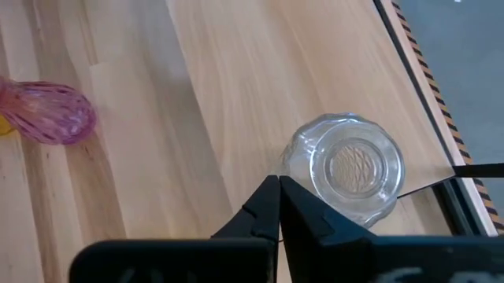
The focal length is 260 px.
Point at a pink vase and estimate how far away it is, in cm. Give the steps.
Pixel: (46, 109)
Endpoints: (43, 142), (49, 83)
Size in the image = √((49 − 43)² + (142 − 83)²) = 59 px
Real size ≈ 5.4 cm
Depth = focal length × real size / size in the image = 260 × 5.4 / 59 = 23.8 cm
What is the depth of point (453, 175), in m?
0.222
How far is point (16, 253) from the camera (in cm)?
25.7
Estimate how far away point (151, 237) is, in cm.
26.0
